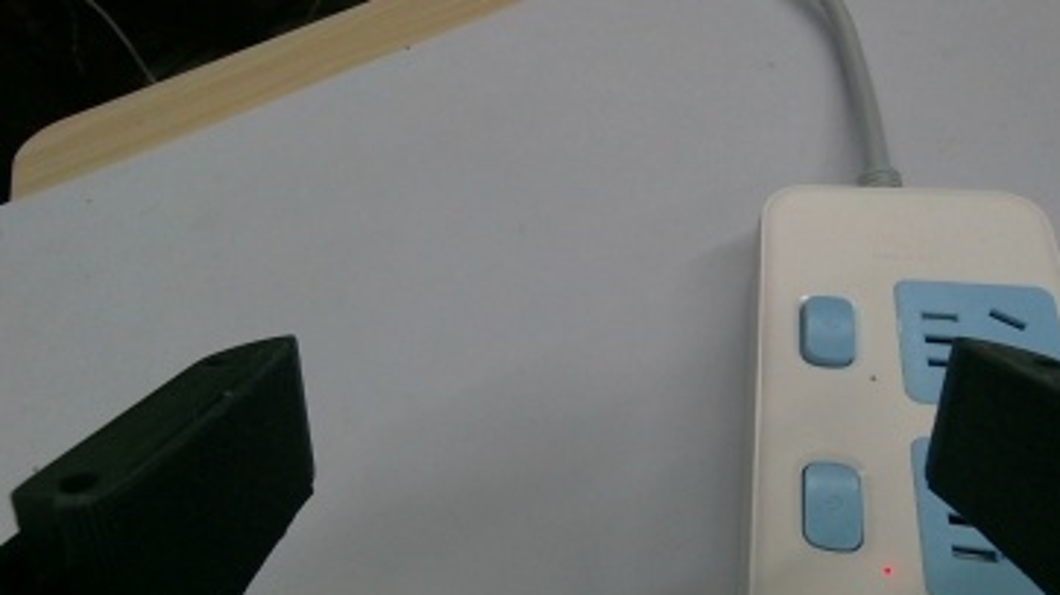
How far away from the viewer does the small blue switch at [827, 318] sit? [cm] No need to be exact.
15 cm
